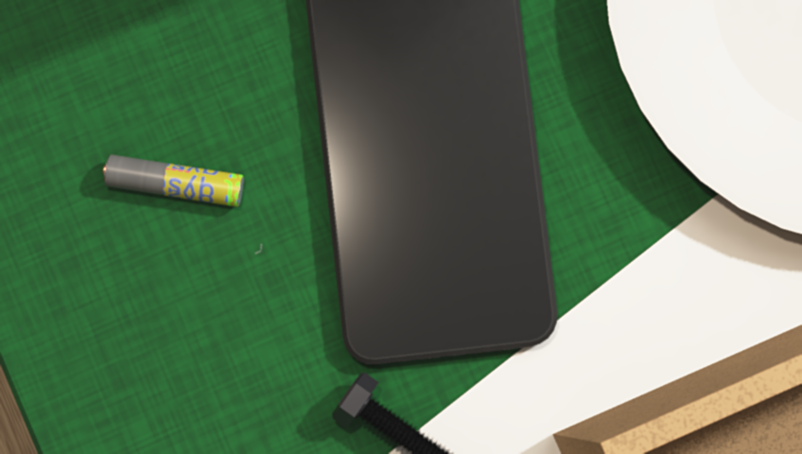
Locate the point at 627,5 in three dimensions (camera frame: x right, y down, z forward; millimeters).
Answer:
(74, -72, 543)

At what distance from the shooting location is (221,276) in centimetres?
54.9

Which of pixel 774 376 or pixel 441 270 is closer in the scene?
pixel 774 376

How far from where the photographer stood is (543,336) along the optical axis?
1.770 feet

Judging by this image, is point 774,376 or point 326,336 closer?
point 774,376

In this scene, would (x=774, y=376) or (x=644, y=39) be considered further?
(x=644, y=39)

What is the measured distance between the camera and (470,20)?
21.64 inches

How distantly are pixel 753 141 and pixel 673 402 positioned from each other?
0.408 feet

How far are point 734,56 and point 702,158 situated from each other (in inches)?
1.59

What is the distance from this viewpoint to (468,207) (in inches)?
21.39

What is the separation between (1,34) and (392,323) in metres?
0.162

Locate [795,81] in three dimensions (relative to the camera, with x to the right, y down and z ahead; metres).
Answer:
(0.131, -0.048, 0.553)

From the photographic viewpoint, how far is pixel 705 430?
1.779ft

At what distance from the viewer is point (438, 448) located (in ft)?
1.748

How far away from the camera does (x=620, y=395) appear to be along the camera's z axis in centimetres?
54.6

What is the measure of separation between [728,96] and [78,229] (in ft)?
0.714

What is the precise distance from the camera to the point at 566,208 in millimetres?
552
